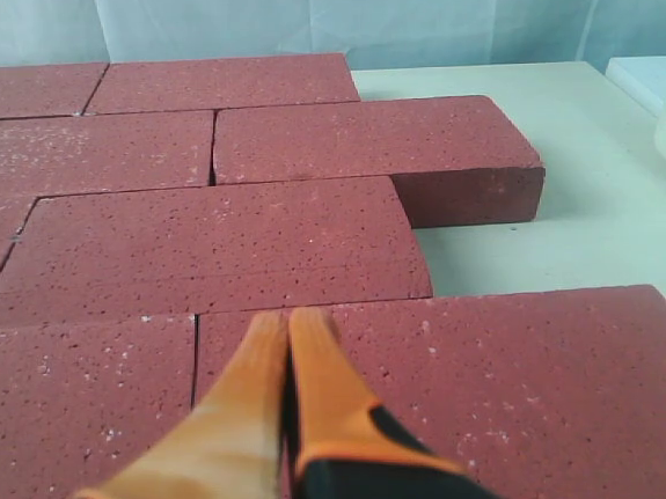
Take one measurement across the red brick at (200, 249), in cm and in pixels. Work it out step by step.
Actual size ~ 23.6 cm
Opposite edges: (7, 263), (414, 235)
Size in pixels = sqrt((414 - 7)**2 + (263 - 235)**2) = 408 px
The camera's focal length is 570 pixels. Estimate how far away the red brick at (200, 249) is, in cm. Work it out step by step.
Depth = focal length * actual size / size in pixels = 570 * 23.6 / 408 = 33.0 cm
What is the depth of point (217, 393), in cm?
8.3
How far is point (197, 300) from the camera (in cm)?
30.1
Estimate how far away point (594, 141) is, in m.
0.524
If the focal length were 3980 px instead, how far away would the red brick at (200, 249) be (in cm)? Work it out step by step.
Depth = focal length * actual size / size in pixels = 3980 * 23.6 / 408 = 230.2 cm
